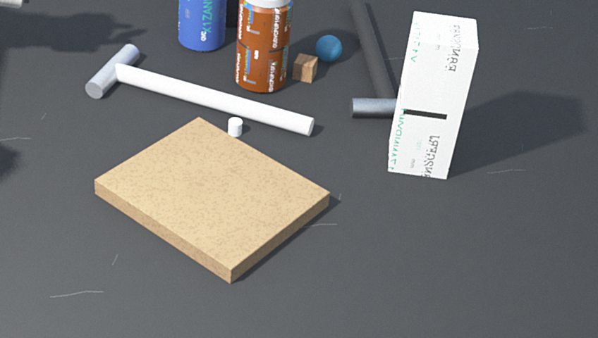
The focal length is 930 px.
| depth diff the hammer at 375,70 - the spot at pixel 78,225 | 27.8 cm. |
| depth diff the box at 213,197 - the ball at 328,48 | -27.4 cm. |
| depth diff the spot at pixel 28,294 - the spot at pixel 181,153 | -17.3 cm. |
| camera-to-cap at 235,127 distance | 123.1 cm. |
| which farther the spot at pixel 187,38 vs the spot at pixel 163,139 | The spot at pixel 187,38. |
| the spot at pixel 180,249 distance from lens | 106.3 cm. |
